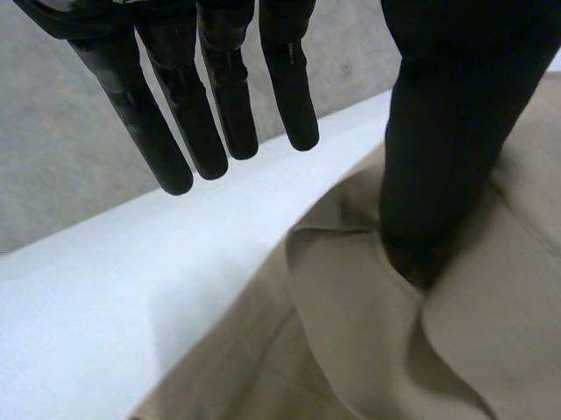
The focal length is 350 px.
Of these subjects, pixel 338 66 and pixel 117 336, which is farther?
pixel 338 66

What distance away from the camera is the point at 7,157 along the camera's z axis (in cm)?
51.4

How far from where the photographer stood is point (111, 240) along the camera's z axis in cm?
42.9

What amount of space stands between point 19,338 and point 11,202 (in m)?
0.345

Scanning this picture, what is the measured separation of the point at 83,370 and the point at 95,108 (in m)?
0.453

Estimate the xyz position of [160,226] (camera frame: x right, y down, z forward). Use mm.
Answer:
(-146, 16, 416)

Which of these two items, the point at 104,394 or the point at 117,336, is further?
the point at 117,336

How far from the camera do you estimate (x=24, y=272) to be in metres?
0.430

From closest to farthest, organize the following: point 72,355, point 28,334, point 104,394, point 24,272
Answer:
point 104,394 < point 72,355 < point 28,334 < point 24,272

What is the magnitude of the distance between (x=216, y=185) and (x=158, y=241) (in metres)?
0.147

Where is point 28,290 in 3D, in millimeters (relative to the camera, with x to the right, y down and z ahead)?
(-275, 84, 370)

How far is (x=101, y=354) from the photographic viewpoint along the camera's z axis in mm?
227

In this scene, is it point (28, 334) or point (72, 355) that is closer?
point (72, 355)

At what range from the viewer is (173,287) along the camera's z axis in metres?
0.275

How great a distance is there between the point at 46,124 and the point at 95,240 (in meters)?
0.217

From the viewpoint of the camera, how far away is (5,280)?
1.400 ft

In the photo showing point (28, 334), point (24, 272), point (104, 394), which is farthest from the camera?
point (24, 272)

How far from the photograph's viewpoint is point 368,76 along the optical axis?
2.363 ft

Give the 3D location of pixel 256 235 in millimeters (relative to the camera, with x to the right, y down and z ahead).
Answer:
(-23, 21, 311)

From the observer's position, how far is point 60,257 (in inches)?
17.15

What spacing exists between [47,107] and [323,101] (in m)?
0.477

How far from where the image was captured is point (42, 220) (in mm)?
555

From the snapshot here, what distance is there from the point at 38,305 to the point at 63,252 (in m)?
0.140
